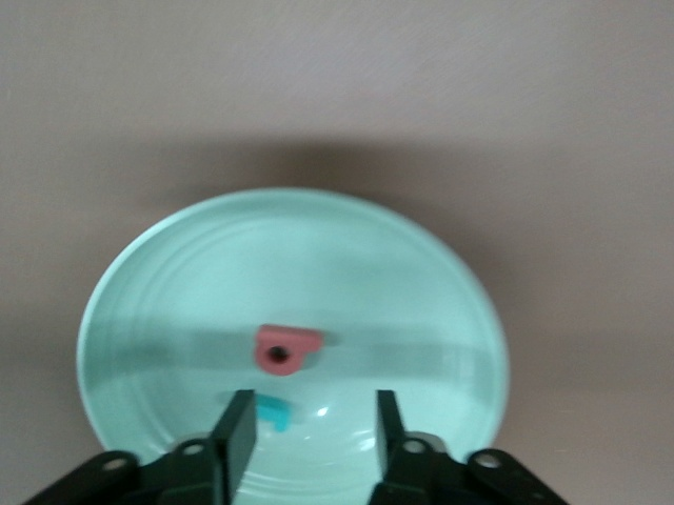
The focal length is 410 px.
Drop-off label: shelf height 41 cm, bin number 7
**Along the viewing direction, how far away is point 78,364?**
7.4 inches from the camera.

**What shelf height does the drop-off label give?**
41 cm

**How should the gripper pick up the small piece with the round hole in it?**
Close the jaws gently on its sides and lift it straight up.

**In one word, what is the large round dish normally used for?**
Food

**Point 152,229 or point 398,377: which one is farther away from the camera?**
Point 398,377 is the more distant one.

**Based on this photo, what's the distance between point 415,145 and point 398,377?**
approx 4.5 inches

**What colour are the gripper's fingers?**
Black

